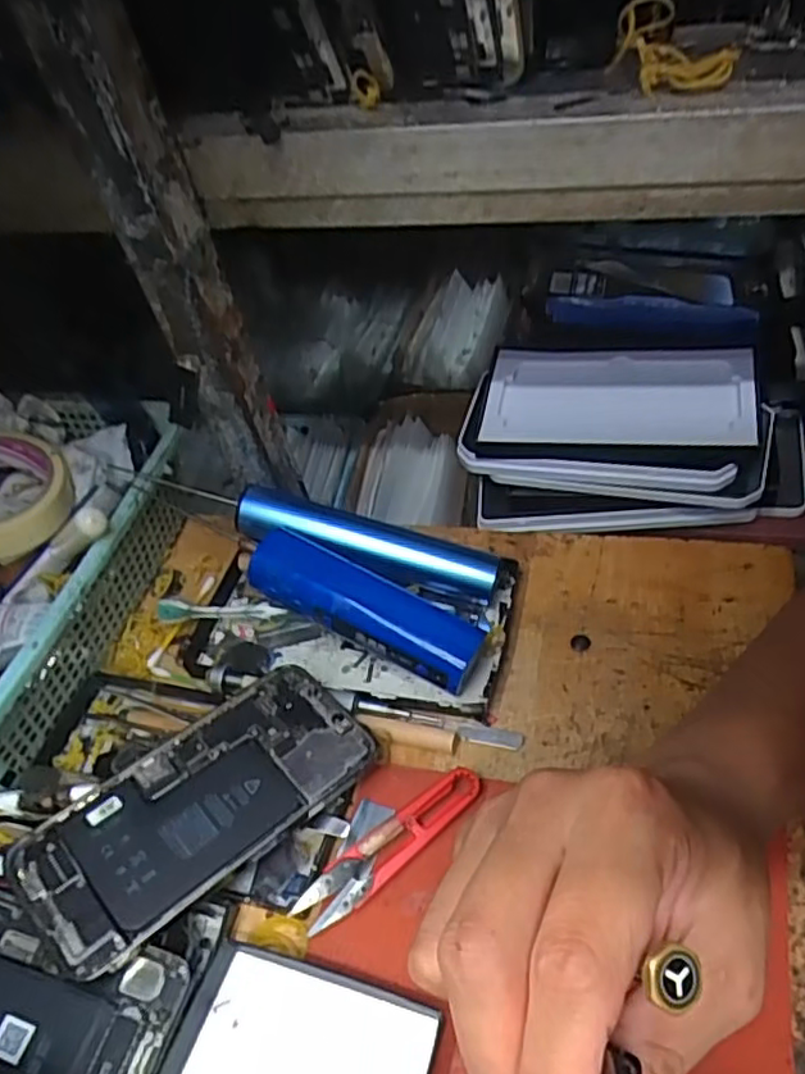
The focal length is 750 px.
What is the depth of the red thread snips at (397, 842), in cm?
35.5
